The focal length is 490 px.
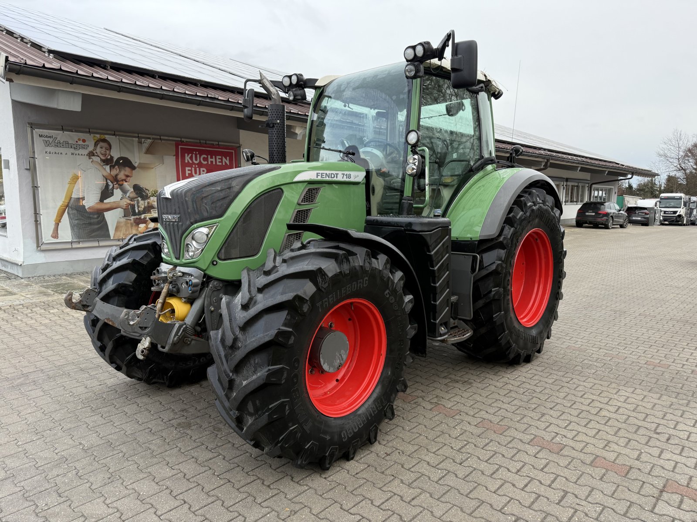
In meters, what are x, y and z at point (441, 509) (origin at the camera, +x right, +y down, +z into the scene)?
(0.44, 1.19, 2.35)

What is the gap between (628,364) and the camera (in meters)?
4.39

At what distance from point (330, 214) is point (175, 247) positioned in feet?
3.22

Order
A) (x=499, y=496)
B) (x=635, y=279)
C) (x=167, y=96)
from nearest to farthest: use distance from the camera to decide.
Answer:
(x=499, y=496), (x=167, y=96), (x=635, y=279)

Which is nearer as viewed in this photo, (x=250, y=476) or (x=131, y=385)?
(x=250, y=476)

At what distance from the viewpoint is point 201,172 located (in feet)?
33.0

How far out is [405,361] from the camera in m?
3.01

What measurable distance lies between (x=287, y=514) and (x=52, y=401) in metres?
2.30

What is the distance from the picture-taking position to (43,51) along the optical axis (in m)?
7.63

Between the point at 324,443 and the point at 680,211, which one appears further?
the point at 680,211

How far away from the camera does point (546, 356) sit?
4.61 metres

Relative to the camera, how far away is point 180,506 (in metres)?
2.38

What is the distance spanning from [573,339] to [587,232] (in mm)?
18502

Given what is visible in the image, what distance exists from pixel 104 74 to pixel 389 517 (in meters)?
7.54

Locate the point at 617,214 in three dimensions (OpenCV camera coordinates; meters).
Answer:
(13.65, -2.35, 24.94)

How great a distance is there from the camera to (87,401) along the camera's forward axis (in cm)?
361

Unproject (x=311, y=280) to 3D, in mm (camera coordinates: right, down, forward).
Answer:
(-185, 98, 2443)

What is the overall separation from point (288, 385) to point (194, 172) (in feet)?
27.6

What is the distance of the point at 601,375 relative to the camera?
162 inches

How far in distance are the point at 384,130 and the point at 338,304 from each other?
157cm

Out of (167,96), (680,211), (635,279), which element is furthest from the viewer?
(680,211)

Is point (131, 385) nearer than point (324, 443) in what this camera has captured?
No

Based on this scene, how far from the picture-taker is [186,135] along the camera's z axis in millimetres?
9664
